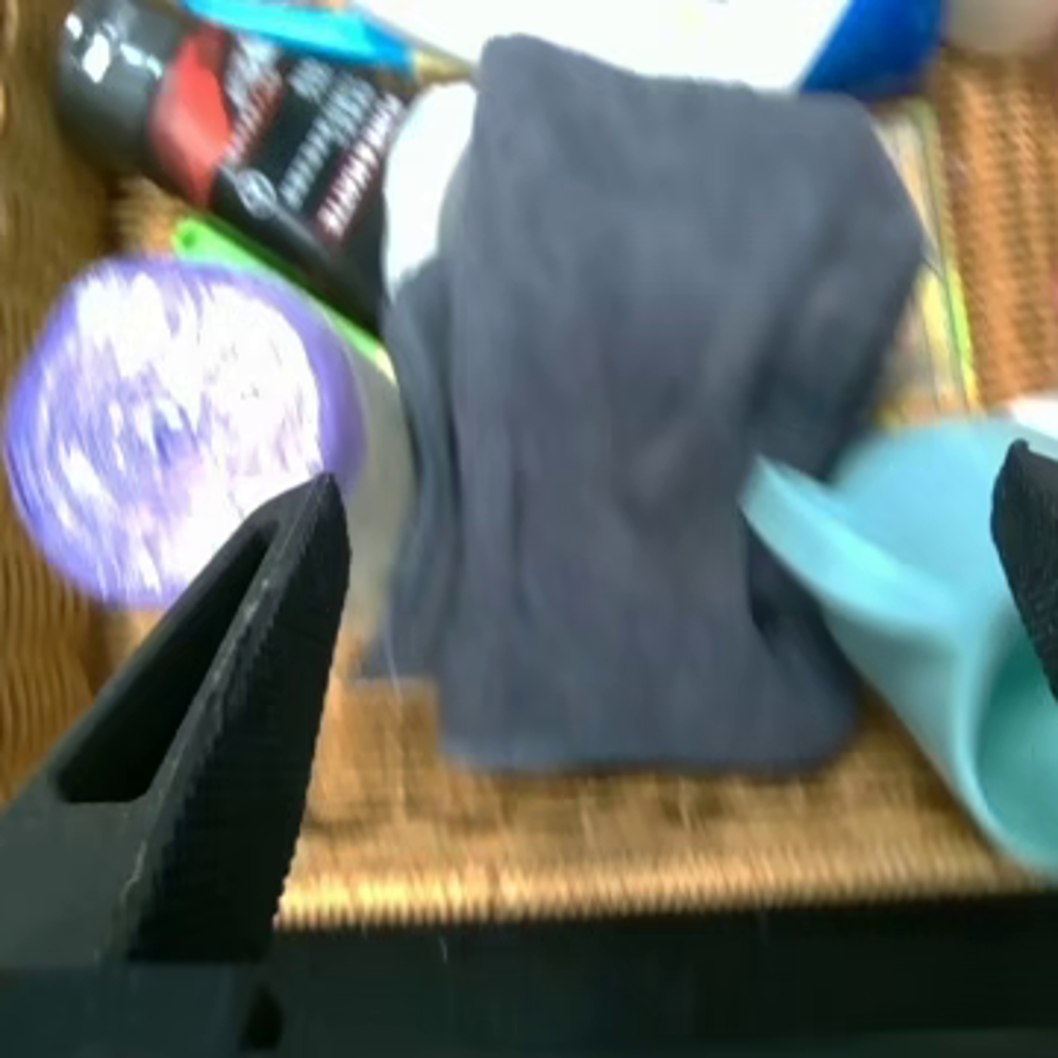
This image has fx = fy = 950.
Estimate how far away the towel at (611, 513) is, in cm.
22.4
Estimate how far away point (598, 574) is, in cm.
22.4
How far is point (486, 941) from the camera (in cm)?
26.4
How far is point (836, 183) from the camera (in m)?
0.208
